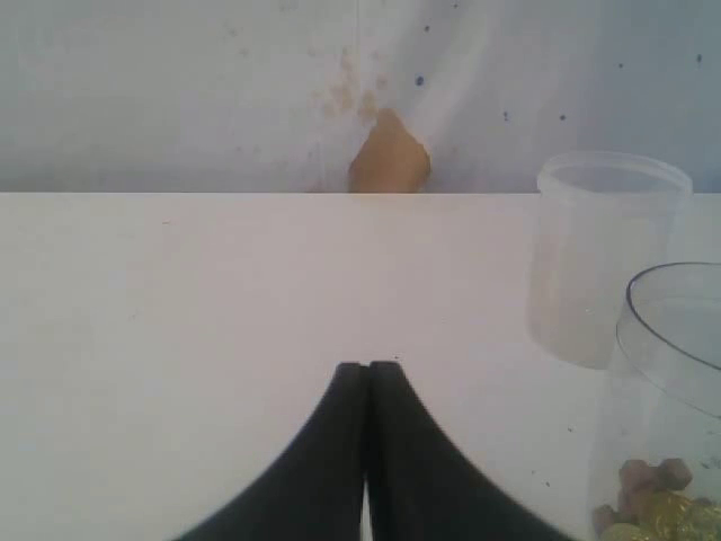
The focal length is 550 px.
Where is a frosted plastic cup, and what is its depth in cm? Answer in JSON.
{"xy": [610, 203], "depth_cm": 35.8}
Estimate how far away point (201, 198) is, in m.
0.682
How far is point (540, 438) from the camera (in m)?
0.365
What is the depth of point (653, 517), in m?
0.259
